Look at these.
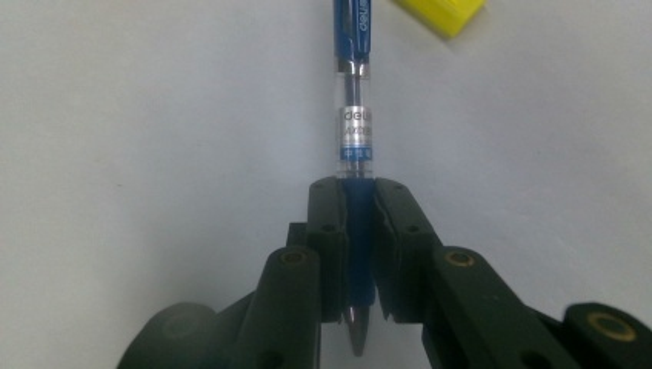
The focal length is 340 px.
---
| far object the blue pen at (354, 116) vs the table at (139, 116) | The table. |
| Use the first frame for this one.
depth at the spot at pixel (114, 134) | 138 mm. |
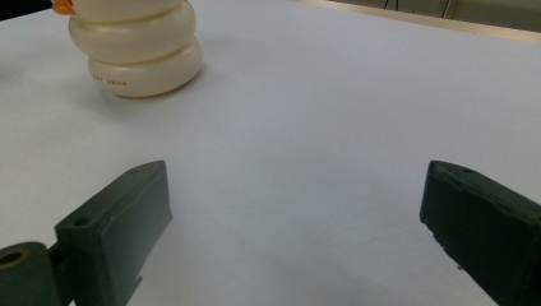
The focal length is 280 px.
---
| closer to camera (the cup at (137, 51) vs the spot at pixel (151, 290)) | The spot at pixel (151, 290). |
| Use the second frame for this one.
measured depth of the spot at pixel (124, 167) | 185 mm. |
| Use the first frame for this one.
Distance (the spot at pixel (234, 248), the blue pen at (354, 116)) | 74 mm. |
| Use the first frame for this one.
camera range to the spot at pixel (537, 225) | 129 mm. |
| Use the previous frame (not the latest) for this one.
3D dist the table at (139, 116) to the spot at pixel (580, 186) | 181 mm. |
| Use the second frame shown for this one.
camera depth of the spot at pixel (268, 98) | 237 mm. |
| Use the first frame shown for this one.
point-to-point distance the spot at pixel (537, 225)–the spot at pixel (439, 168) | 44 mm. |
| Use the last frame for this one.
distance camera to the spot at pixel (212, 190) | 168 mm. |
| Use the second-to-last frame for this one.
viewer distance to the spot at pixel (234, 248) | 132 mm. |
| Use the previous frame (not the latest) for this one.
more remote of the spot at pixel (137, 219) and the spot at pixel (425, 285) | The spot at pixel (137, 219). |
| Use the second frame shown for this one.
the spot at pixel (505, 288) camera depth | 65 mm. |
